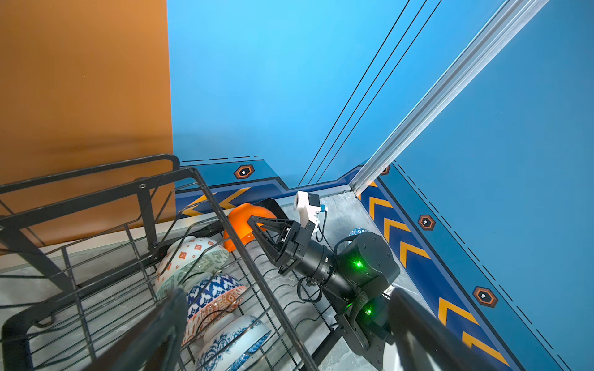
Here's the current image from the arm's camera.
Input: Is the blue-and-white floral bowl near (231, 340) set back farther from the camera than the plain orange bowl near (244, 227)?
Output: no
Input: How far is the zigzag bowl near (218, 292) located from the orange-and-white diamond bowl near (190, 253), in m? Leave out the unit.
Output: 0.068
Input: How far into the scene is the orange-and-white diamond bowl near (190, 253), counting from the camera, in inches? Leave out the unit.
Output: 12.2
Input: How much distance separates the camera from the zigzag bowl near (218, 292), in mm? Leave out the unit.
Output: 293
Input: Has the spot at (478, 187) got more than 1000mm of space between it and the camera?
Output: no
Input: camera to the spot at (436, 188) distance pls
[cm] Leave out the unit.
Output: 57.1
